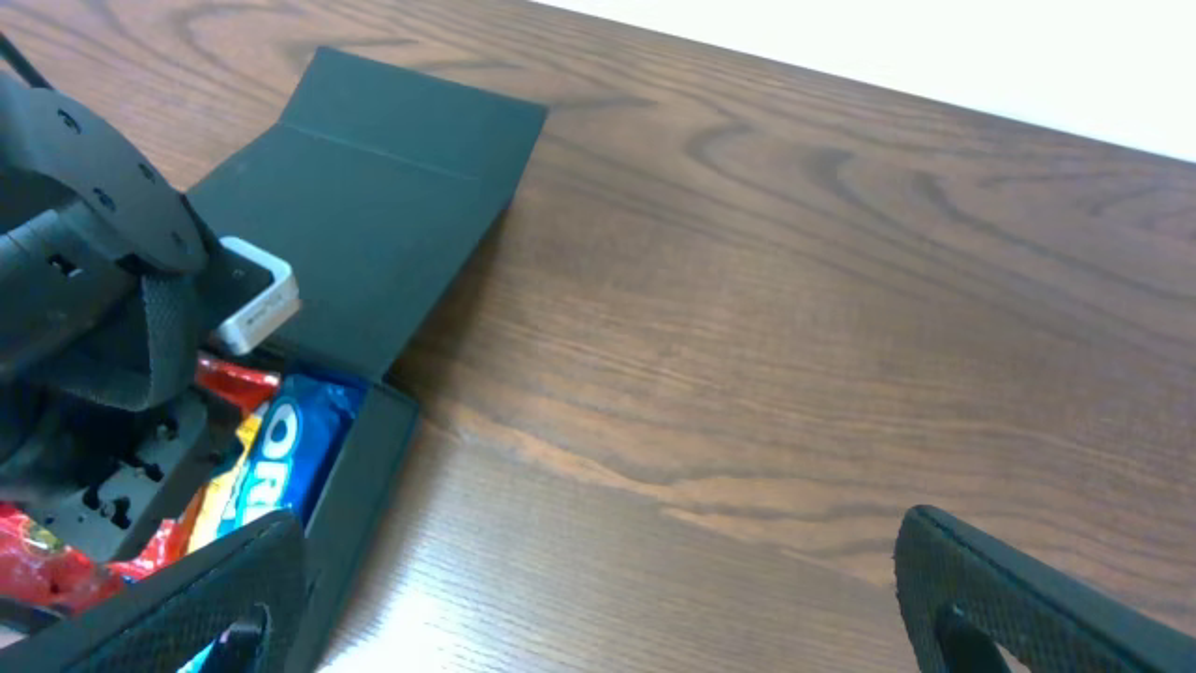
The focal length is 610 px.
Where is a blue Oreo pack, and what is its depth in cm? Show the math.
Pixel: (313, 408)
Edges: (252, 447), (324, 479)
Size in pixels = sqrt((324 - 252)**2 + (479 - 447)**2) = 79 px
True size ~ 4.3 cm
Depth = focal length * true size / size in pixels = 610 * 4.3 / 79 = 33.2 cm
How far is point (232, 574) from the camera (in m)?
0.078
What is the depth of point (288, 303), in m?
0.268
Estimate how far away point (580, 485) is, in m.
0.390
